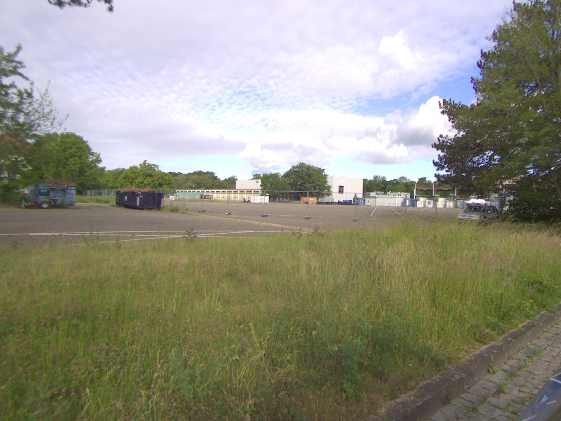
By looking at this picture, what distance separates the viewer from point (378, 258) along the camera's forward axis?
6.06 m

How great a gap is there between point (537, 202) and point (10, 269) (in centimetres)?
2572

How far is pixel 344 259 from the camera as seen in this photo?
21.7 ft

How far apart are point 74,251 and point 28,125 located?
868 inches

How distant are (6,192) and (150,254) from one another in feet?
80.9

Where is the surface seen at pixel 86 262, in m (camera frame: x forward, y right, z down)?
(4.98, -2.77, 0.72)

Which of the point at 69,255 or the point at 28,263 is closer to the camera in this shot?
the point at 28,263

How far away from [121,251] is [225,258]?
2.35 metres

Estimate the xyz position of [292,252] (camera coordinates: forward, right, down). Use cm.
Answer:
(731, 25, 84)

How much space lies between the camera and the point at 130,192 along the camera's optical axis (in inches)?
1241

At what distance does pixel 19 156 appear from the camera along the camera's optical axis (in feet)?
69.4

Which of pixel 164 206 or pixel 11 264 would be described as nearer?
pixel 11 264

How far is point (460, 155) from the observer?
28245mm

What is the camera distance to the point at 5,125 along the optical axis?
21.3 meters

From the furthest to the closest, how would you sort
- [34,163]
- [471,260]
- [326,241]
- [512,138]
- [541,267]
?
[512,138] → [34,163] → [326,241] → [541,267] → [471,260]

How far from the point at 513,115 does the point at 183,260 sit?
25277mm

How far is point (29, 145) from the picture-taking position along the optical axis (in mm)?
21662

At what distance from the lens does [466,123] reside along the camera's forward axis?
934 inches

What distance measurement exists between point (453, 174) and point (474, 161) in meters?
5.86

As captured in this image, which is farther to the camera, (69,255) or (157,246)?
(157,246)

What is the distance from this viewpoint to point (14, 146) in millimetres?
22990

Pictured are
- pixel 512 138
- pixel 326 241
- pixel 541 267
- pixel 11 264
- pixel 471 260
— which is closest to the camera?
pixel 11 264

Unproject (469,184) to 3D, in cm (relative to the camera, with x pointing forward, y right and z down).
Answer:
(2914, 1582, -209)
